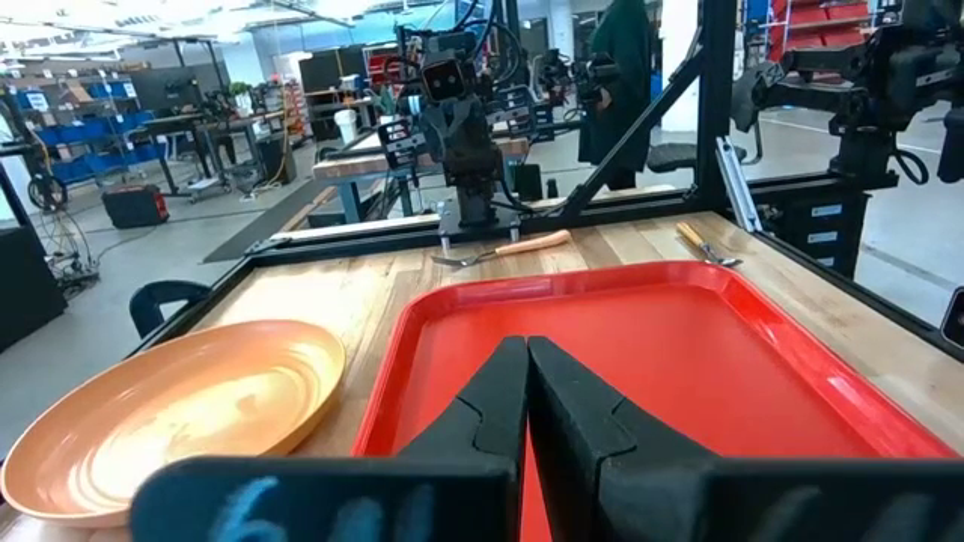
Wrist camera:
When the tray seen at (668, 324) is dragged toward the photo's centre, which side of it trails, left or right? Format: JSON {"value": "right"}
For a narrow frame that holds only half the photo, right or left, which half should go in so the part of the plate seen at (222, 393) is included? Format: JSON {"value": "left"}
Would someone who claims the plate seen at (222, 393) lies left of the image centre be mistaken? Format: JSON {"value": "no"}
